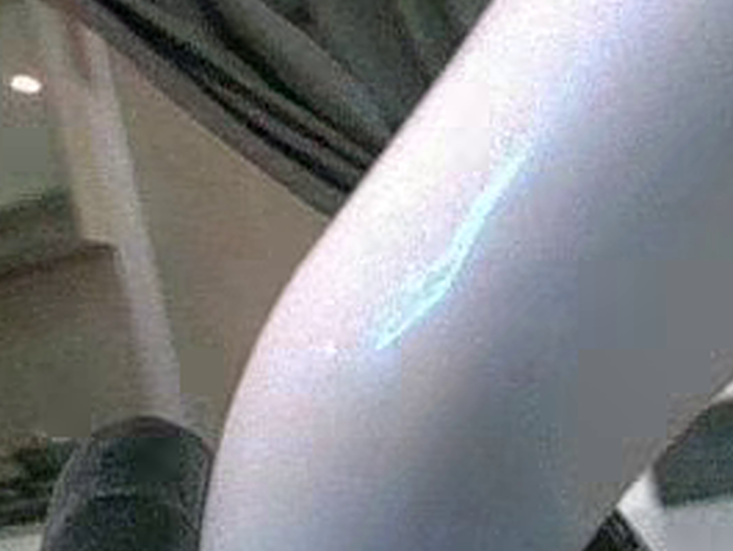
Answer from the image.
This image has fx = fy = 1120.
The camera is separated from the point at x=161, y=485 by 6.9 centimeters.
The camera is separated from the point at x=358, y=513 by 5.8 centimeters.
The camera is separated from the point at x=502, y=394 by 5.8 centimeters.
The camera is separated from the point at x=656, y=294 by 6.0 centimeters.
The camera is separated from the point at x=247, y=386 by 6.6 centimeters.
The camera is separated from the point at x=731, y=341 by 6.4 centimeters.
